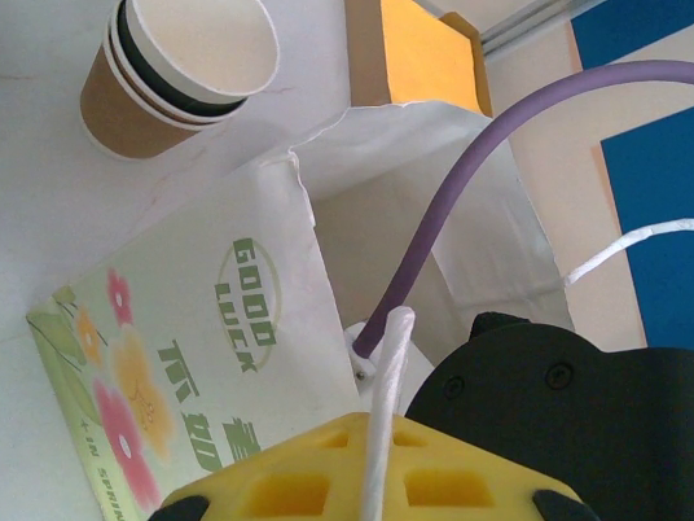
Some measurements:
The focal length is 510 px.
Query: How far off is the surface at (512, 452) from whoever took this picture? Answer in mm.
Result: 102 mm
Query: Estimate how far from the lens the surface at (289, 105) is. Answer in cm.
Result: 49.2 cm
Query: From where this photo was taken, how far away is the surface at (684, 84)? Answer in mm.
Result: 671 mm
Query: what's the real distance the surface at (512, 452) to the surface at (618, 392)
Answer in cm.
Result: 2.4 cm
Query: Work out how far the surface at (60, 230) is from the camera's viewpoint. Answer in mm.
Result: 326 mm
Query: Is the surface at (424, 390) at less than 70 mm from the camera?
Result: Nope
